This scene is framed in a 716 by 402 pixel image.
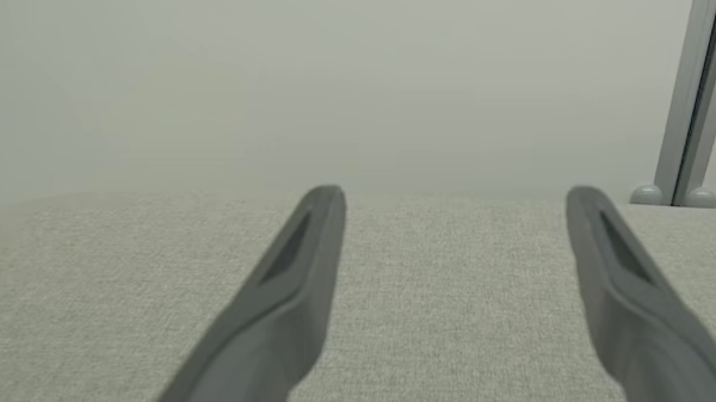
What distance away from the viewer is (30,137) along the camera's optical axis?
0.88m

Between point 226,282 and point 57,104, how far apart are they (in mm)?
592

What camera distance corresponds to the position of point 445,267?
0.36 m

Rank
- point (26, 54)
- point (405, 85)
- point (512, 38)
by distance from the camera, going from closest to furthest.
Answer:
1. point (512, 38)
2. point (405, 85)
3. point (26, 54)

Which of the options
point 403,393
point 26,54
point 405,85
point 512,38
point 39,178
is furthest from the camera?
point 39,178

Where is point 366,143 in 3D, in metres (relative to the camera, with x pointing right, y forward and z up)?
(0.013, 0.773, 0.076)

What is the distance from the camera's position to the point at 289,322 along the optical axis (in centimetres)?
8.1

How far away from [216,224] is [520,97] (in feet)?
1.36

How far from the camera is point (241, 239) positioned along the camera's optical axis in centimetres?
42.2

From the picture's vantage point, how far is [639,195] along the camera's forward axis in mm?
716

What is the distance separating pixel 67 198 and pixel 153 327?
23.9 cm

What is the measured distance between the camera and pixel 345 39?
710 millimetres

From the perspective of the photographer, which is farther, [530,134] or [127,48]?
[127,48]

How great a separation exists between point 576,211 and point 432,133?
657 mm

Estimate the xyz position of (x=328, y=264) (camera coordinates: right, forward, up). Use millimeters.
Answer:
(-4, 93, -10)

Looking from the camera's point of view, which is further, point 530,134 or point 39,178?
point 39,178

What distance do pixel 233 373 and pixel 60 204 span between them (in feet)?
1.61

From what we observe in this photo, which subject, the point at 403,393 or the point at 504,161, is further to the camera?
the point at 504,161

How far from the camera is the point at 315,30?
713 millimetres

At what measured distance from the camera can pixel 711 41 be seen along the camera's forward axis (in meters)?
0.63

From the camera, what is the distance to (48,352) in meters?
0.33

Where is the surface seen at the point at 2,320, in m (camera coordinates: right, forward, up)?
(-0.191, 0.362, -0.064)

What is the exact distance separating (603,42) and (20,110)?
76.1cm
